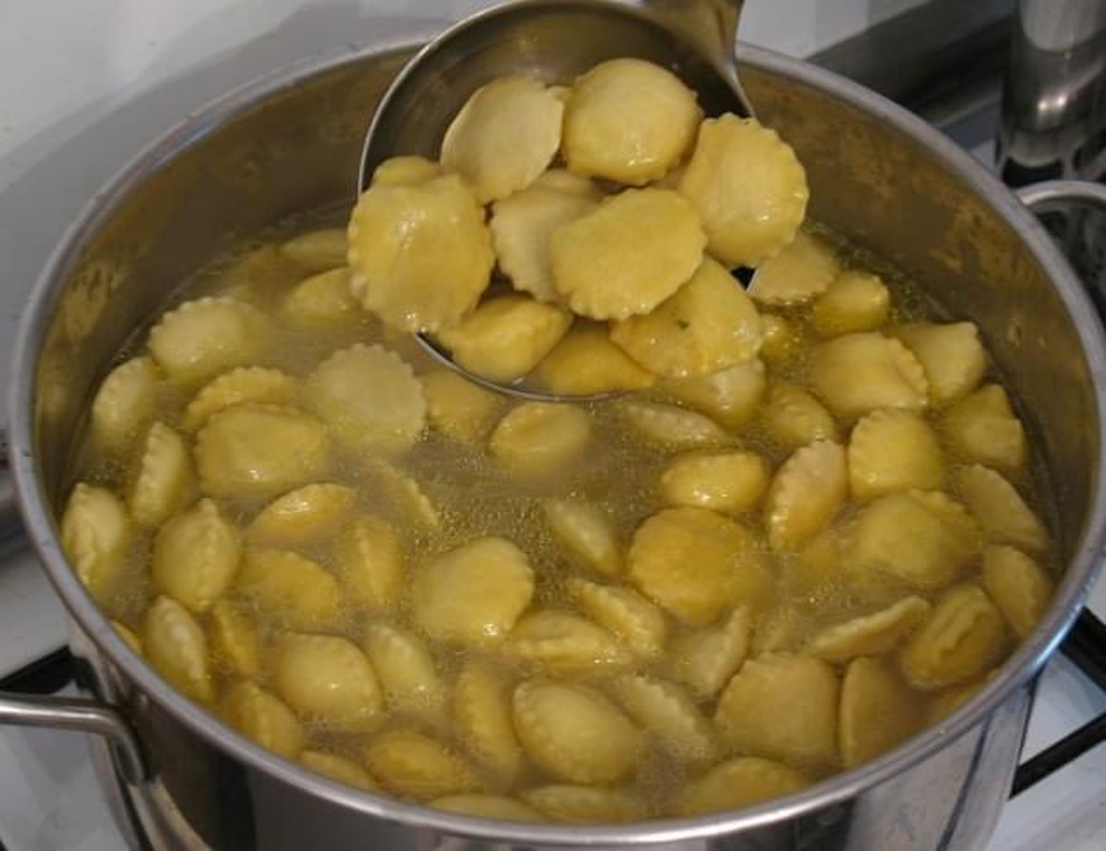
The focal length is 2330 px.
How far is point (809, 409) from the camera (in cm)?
65.2
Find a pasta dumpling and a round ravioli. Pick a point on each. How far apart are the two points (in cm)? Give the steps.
Pasta dumpling: pixel (419, 253), depth ≈ 61.4 cm
Round ravioli: pixel (626, 253), depth ≈ 59.7 cm
Difference across the image ≈ 5.4 cm
Depth difference = 61.4 - 59.7 = 1.7 cm
Straight-line distance = sqrt(difference across the image^2 + depth difference^2) = sqrt(5.4^2 + 1.7^2) = 5.7 cm
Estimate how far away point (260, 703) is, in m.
0.57
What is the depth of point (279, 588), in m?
0.60
